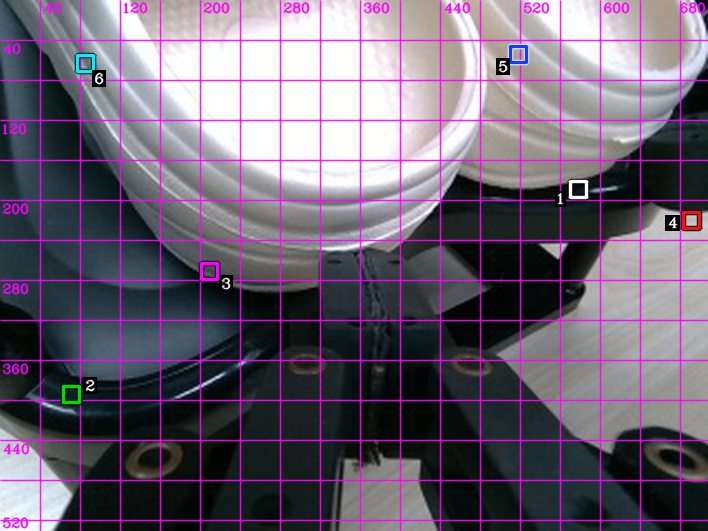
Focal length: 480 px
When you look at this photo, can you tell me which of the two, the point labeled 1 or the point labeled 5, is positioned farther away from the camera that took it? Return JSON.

{"result": "point labeled 1"}

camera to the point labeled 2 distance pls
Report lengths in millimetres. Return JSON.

{"result_mm": 104}

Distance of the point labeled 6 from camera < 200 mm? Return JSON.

{"result": true}

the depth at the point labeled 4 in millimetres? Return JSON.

{"result_mm": 359}

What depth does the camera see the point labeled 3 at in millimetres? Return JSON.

{"result_mm": 126}

